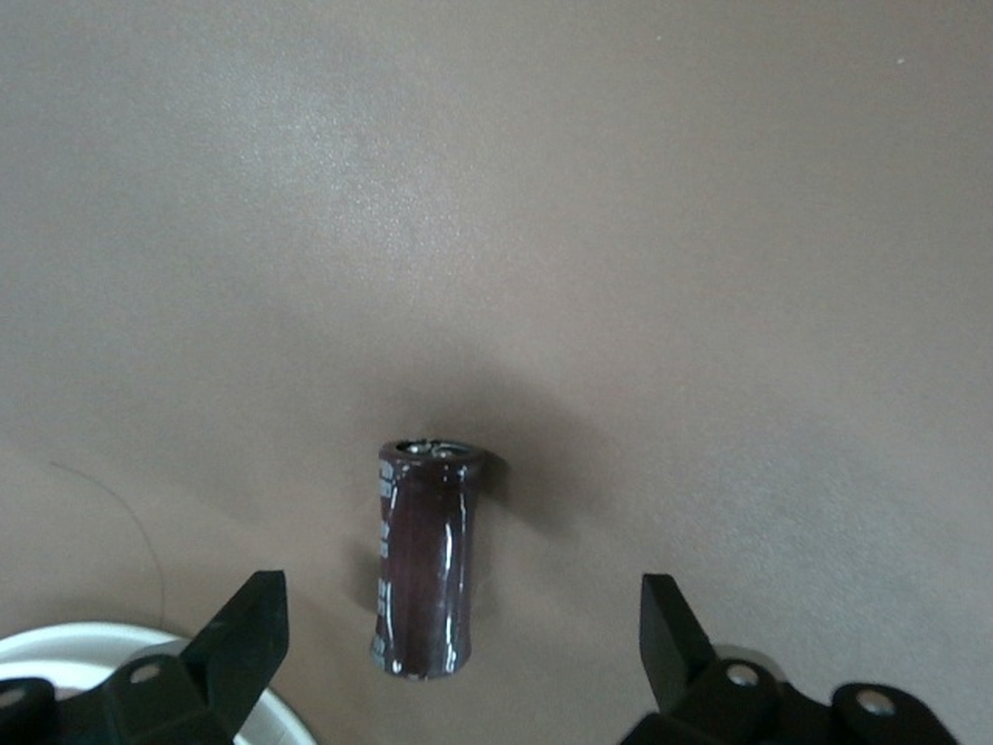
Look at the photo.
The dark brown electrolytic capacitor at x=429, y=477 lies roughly 3.8 cm from the fingertips.
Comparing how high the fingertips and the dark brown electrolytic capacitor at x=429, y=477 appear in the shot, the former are lower.
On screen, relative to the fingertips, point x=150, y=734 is lower.
